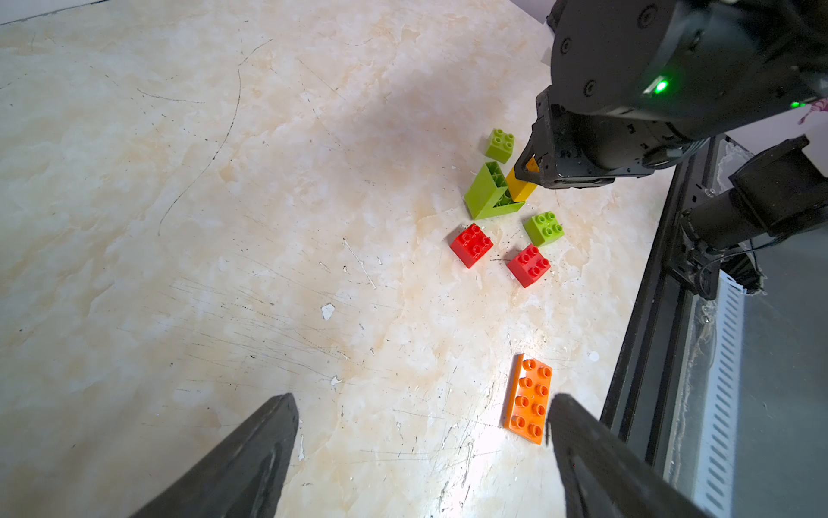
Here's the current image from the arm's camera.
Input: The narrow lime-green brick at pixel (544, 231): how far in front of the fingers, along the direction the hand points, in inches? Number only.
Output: 9.5
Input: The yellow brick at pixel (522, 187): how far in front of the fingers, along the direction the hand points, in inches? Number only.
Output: 9.8
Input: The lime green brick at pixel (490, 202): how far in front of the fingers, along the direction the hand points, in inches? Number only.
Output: 9.3
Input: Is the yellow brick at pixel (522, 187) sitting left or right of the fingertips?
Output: right
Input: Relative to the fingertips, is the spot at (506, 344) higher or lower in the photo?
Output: higher
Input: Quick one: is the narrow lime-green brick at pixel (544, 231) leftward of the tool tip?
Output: no
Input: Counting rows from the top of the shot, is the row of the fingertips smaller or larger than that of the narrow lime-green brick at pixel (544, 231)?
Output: larger
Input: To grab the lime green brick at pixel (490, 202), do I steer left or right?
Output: right
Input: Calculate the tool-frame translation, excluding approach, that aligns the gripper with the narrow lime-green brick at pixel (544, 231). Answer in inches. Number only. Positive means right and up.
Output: 5.8, -1.8
